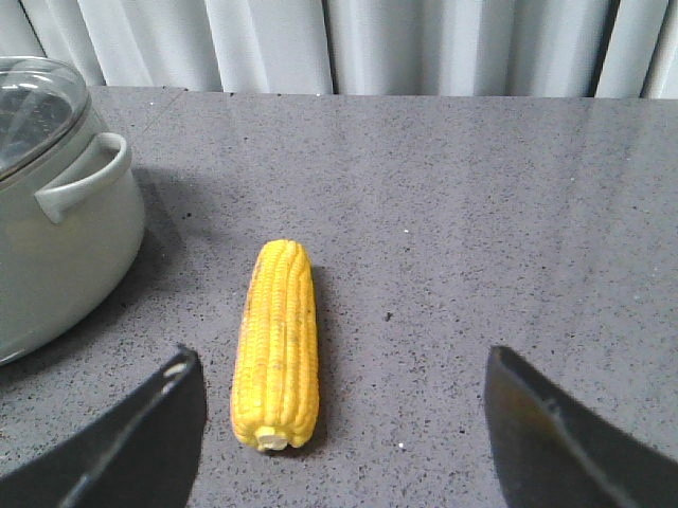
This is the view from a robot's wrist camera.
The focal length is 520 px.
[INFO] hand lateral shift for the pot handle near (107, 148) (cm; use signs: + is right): -16.2
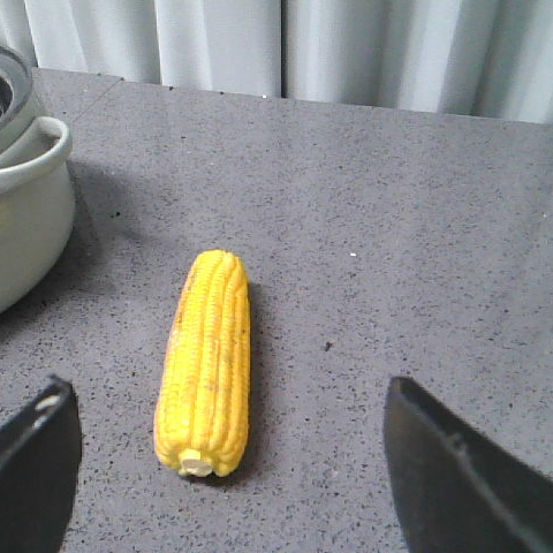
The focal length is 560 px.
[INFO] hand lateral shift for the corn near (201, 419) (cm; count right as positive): -1.3
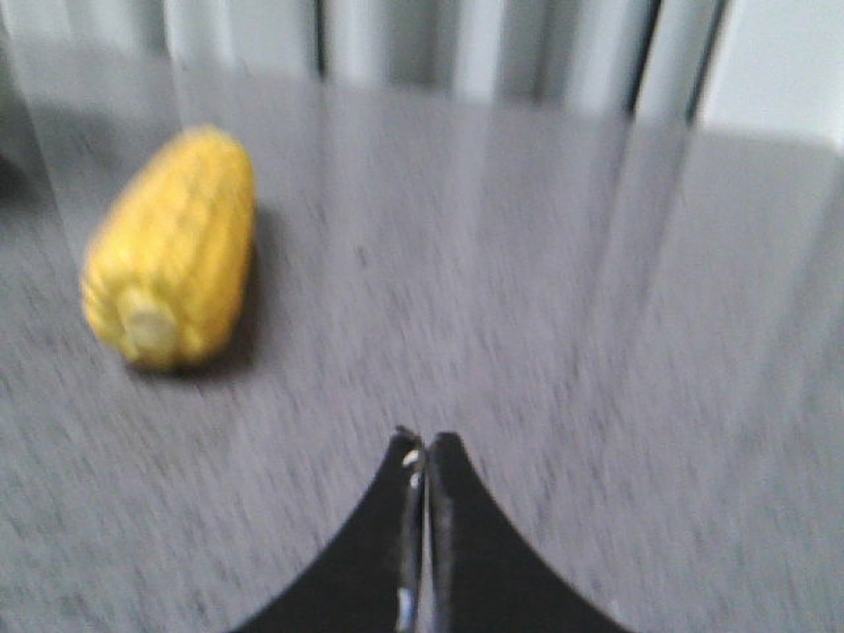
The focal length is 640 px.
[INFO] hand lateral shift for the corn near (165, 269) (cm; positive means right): -8.6
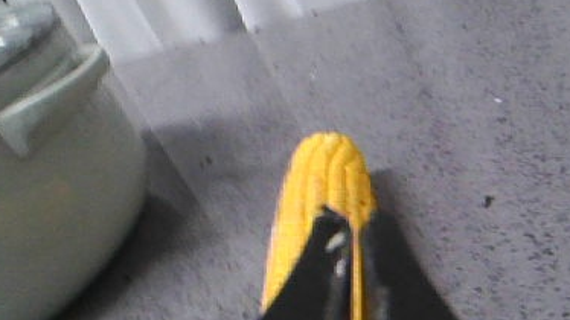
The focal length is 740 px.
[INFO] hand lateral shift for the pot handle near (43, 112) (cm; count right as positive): -14.7
